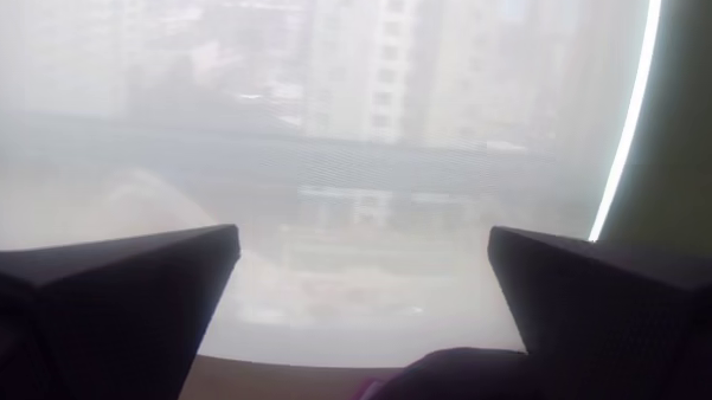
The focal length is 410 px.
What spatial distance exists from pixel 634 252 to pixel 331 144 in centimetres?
54.5

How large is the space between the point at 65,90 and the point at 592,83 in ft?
2.798

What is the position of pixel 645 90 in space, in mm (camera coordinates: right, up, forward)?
(480, 162, 533)

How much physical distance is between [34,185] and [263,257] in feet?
1.577

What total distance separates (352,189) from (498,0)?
35.5 centimetres

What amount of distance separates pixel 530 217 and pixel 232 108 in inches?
20.09

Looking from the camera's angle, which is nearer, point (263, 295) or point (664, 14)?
point (664, 14)

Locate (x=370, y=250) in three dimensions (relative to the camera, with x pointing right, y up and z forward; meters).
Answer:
(0.023, -0.085, 0.681)

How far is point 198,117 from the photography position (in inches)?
22.12

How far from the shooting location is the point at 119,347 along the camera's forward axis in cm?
6.0

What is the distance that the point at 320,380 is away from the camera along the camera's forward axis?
470 mm

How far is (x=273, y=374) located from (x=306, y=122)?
349 millimetres

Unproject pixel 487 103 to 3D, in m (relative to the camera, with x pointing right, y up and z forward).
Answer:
(0.192, 0.137, 0.561)

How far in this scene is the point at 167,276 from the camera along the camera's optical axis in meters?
0.075

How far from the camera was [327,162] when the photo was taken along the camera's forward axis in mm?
606

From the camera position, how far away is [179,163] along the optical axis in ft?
1.954

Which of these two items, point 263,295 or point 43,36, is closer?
point 43,36

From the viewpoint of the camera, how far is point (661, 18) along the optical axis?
472mm

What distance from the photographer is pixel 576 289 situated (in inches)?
2.69

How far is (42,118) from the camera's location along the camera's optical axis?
54.9cm

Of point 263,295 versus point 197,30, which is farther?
point 263,295
